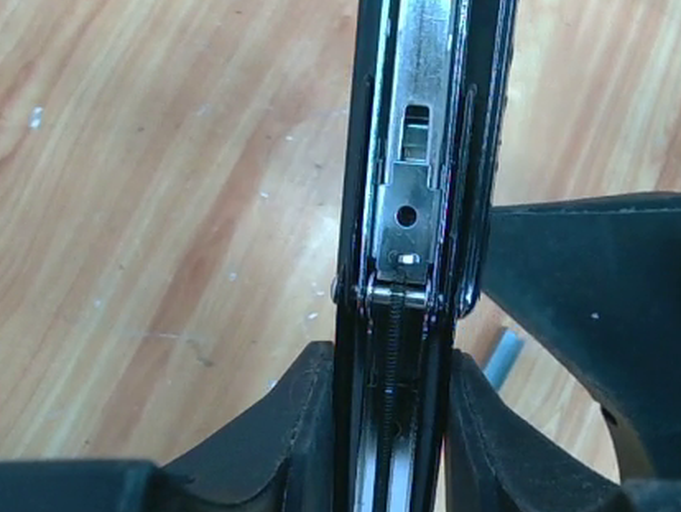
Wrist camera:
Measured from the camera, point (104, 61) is 28.7 centimetres away.
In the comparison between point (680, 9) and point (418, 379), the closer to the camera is point (418, 379).
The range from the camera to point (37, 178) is 27.6 centimetres.
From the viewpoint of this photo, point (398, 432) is 12.0 centimetres away.
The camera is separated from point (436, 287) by 11.8 centimetres.
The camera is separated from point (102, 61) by 28.6 centimetres.
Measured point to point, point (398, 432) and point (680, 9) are 35.7 centimetres apart.
